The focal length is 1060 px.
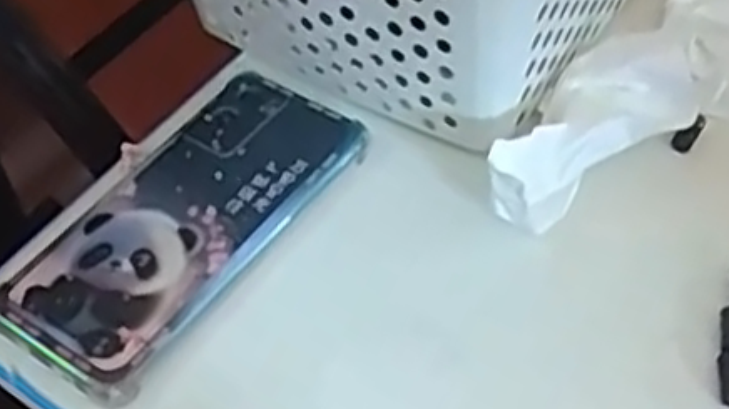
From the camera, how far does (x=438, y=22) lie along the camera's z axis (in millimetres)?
423

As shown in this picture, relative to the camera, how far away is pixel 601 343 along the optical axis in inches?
16.01

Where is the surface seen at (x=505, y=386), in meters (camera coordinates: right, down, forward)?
(0.053, 0.069, 0.399)

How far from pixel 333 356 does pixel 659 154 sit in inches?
6.75

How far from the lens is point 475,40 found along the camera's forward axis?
1.361 feet

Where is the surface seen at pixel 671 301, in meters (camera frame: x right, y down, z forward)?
(0.120, 0.038, 0.414)

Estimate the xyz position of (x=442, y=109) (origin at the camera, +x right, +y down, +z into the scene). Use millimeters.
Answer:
(33, -41, 459)

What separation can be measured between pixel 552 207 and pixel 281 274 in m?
0.115

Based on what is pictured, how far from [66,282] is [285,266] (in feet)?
0.291

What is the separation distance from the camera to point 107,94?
623 millimetres

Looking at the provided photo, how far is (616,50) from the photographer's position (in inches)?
18.35

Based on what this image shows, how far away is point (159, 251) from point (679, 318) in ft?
0.685

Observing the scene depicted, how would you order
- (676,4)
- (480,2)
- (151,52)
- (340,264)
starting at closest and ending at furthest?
1. (480,2)
2. (340,264)
3. (676,4)
4. (151,52)

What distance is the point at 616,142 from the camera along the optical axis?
43.8cm

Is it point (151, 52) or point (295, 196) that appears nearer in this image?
point (295, 196)

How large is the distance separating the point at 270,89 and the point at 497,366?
17.6cm

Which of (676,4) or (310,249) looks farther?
(676,4)

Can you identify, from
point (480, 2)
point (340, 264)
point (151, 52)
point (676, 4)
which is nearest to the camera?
point (480, 2)

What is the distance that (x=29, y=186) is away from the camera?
0.631 meters

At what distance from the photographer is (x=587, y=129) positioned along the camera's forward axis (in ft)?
1.423

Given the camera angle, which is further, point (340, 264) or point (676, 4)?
point (676, 4)

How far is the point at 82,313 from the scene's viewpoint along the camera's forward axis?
41.8 cm

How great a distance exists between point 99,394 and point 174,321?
0.134 feet
